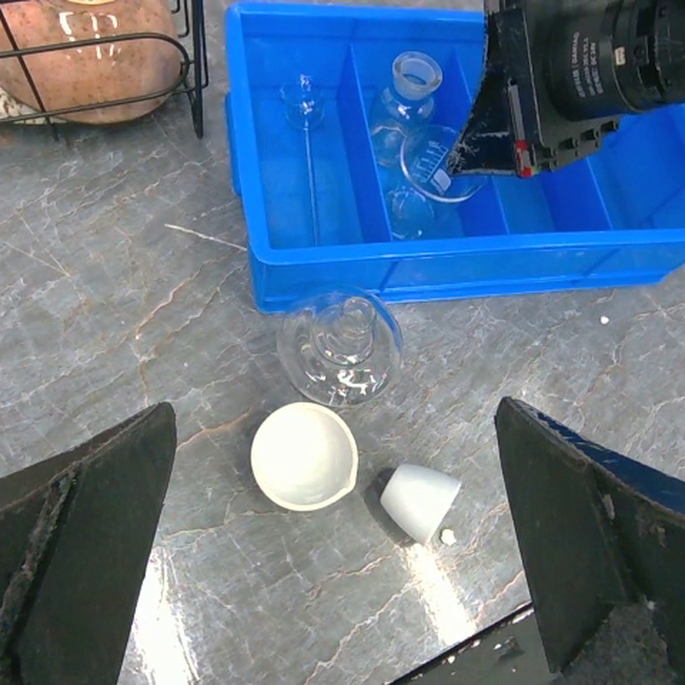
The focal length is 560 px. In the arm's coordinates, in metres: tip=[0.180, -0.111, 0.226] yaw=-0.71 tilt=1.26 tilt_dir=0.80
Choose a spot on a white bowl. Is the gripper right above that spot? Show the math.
White bowl: at (303, 448)
Going straight down, the gripper lands at: (281, 496)
Error right in the picture ≈ 0.012 m
Error up in the picture ≈ 0.030 m
Picture right, in the arm's axes = (cos(yaw), sin(yaw)) = (cos(-0.71), sin(-0.71)) = (0.758, -0.652)
Picture up, in the arm's axes = (-sin(yaw), cos(yaw)) = (0.652, 0.758)
Move = error right · picture right + error up · picture up = 0.012 · (0.758, -0.652) + 0.030 · (0.652, 0.758) = (0.029, 0.015) m
New position = tip + move = (0.180, -0.111) + (0.029, 0.015) = (0.209, -0.096) m
Length of the move = √(0.029² + 0.015²) = 0.033 m
Lined up (within 0.02 m)? 0.033 ≥ 0.02, so no
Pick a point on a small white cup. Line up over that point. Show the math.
Small white cup: at (417, 495)
Going straight down, the gripper lands at: (281, 496)
Error right in the picture ≈ 0.078 m
Error up in the picture ≈ 0.000 m
Picture right, in the arm's axes = (cos(yaw), sin(yaw)) = (cos(-0.71), sin(-0.71)) = (0.758, -0.652)
Picture up, in the arm's axes = (-sin(yaw), cos(yaw)) = (0.652, 0.758)
Move = error right · picture right + error up · picture up = 0.078 · (0.758, -0.652) + 0.000 · (0.652, 0.758) = (0.059, -0.051) m
New position = tip + move = (0.180, -0.111) + (0.059, -0.051) = (0.239, -0.162) m
Length of the move = √(0.059² + (-0.051)²) = 0.078 m
Lined up before moving (within 0.02 m)? 0.078 ≥ 0.02, so no
